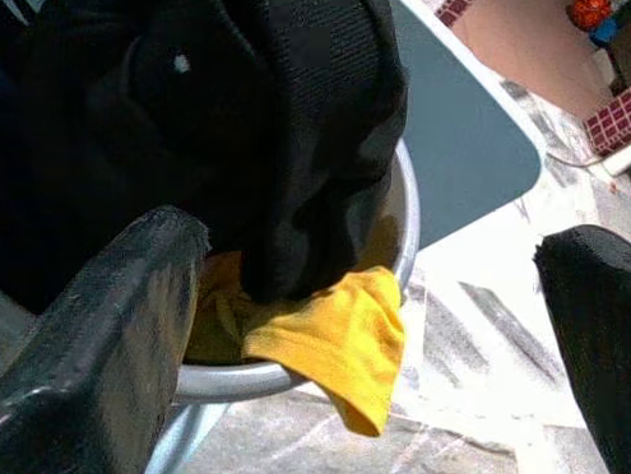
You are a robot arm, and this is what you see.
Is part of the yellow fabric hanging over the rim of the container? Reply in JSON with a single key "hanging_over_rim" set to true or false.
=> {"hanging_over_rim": true}
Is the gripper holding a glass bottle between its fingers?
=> No, there is no glass bottle between the gripper's fingers.
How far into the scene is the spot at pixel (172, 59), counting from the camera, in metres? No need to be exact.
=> 0.17
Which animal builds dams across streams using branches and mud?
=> The beaver
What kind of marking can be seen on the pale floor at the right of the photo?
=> The pale floor has grey, streaky patches on it.
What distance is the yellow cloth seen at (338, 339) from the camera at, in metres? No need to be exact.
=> 0.29
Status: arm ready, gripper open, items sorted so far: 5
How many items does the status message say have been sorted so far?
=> The status message says 5 items have been sorted so far.
